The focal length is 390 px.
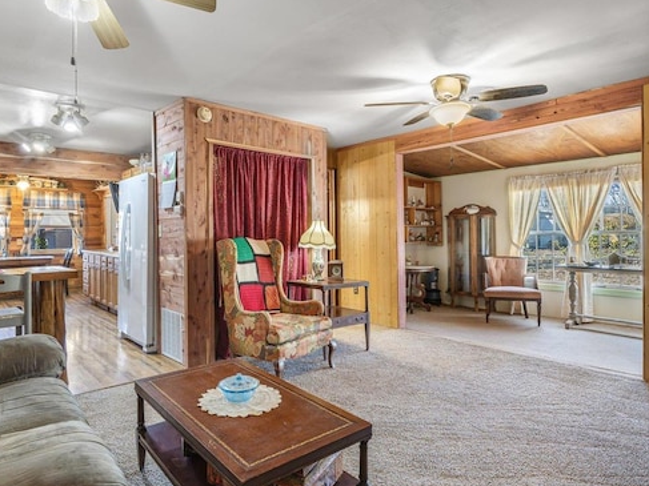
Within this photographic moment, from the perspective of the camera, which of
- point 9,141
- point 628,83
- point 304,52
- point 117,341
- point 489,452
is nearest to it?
point 489,452

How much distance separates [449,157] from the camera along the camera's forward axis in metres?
6.16

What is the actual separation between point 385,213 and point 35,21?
4034 millimetres

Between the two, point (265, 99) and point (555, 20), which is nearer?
point (555, 20)

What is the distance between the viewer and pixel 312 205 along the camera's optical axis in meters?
4.71

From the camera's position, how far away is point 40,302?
2815mm

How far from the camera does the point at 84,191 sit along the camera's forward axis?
8373mm

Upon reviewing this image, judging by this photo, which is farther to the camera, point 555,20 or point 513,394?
point 513,394

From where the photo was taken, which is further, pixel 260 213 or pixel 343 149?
pixel 343 149

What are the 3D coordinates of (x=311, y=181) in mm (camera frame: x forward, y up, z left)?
(4674, 734, 172)

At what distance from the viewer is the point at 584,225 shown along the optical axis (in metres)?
5.71

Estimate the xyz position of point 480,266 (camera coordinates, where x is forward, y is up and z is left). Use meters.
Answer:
(6.57, -0.38, -2.50)

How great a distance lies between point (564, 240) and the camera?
241 inches

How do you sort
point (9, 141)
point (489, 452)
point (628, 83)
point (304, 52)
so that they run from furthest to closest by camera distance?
point (9, 141) > point (628, 83) > point (304, 52) > point (489, 452)

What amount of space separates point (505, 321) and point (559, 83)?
3.37 metres

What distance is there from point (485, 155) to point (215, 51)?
449 centimetres

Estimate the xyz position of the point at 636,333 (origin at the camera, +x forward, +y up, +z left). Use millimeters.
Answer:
(4997, -1078, -3715)

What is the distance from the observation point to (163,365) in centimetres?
358

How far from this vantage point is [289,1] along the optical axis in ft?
6.98

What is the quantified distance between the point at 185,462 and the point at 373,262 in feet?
13.0

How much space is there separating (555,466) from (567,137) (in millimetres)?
4242

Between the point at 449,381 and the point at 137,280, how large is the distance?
3.24m

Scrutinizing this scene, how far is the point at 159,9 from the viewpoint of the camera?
2.13 meters
